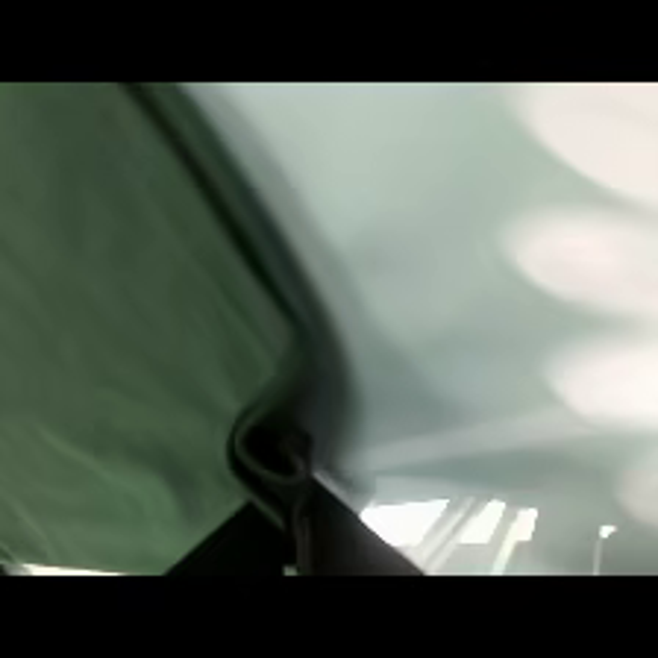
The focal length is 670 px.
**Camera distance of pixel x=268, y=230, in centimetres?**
about 15.0 cm

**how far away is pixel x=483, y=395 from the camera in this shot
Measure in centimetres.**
about 13.6 cm

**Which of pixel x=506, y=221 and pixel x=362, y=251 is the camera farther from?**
pixel x=362, y=251

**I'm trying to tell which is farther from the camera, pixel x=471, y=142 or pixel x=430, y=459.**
pixel x=430, y=459

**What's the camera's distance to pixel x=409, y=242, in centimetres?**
about 12.8 cm

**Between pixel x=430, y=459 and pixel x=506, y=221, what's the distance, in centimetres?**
about 6.3 cm

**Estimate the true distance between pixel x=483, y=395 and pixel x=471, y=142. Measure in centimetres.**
about 5.1 cm

